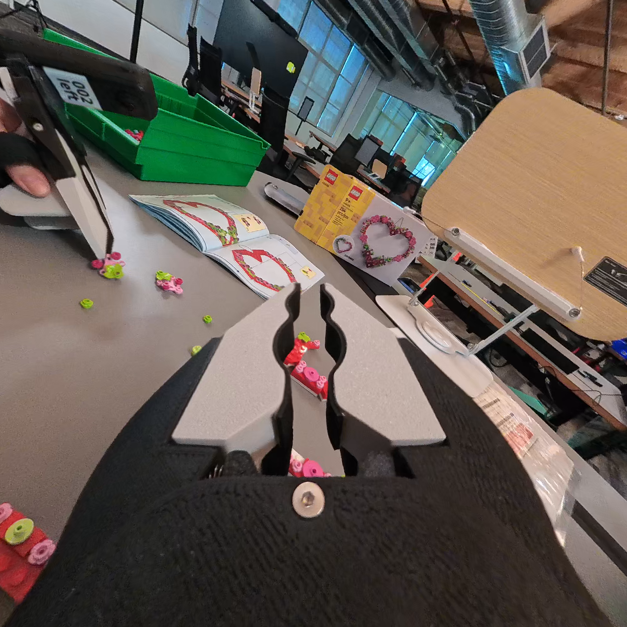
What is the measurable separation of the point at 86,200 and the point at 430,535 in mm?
303

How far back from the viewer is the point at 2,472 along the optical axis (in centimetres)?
12.9

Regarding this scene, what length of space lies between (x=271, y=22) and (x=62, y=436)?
6730 mm

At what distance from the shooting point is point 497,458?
2.41 inches

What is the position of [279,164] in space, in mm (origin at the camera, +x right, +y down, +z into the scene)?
(-330, -1451, 2625)

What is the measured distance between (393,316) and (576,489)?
1.075ft

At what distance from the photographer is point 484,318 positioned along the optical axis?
1618 mm

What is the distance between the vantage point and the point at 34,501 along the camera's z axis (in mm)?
127

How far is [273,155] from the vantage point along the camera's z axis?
7.646ft

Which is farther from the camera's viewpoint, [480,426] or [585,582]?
[585,582]

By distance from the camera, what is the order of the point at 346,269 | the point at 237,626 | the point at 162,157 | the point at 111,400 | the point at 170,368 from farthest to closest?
the point at 346,269 → the point at 162,157 → the point at 170,368 → the point at 111,400 → the point at 237,626

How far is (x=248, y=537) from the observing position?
0.05 metres

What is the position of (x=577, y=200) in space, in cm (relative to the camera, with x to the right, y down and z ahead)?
(36.7, -15.7, 38.2)

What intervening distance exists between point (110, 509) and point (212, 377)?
35mm

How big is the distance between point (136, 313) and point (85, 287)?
4.4cm

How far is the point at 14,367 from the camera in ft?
0.53

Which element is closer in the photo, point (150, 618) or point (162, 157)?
point (150, 618)

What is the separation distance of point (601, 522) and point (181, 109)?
3.179 ft

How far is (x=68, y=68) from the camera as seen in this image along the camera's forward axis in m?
0.23

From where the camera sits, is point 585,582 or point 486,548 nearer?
point 486,548

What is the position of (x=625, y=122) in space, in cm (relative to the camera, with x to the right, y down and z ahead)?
(499.7, -307.0, 439.3)

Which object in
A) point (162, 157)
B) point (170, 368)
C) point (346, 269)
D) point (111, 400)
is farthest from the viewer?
point (346, 269)

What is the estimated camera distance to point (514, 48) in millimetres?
3079
